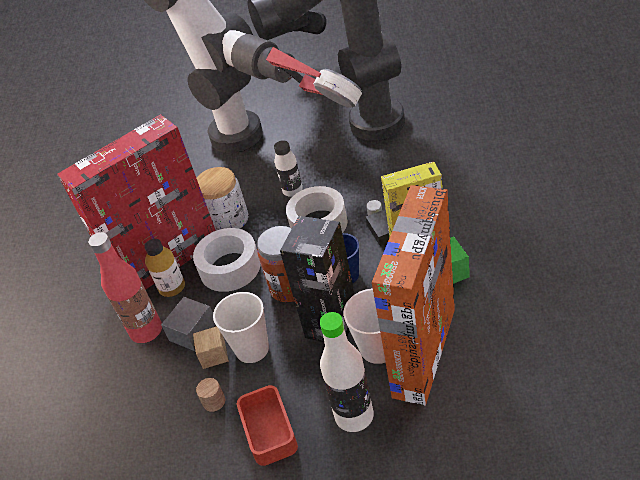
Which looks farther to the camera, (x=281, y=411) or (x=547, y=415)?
(x=281, y=411)

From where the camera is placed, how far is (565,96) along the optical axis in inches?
63.72

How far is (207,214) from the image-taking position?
1.429 m

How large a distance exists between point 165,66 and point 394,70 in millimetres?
712

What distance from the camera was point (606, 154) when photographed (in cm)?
147.4

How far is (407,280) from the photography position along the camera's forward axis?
97.5 cm

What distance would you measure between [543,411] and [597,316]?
0.200m

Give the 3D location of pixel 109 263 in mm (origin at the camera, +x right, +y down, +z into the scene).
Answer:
(-334, 37, 1212)

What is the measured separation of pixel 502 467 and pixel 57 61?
1.618 meters

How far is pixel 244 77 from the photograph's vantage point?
1.592 meters

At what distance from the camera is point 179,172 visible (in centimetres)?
133.8

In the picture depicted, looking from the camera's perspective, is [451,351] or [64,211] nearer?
[451,351]

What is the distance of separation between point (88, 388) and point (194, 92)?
65.4 centimetres

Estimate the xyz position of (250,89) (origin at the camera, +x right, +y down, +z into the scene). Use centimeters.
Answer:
(-16.7, -36.1, 183.3)

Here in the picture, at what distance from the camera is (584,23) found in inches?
70.73

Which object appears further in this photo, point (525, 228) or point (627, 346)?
point (525, 228)

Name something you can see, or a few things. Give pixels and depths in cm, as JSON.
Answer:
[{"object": "block", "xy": [379, 227], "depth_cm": 140.2}, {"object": "bottle", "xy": [344, 377], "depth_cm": 104.6}]

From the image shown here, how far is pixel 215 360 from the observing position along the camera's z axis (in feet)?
4.150
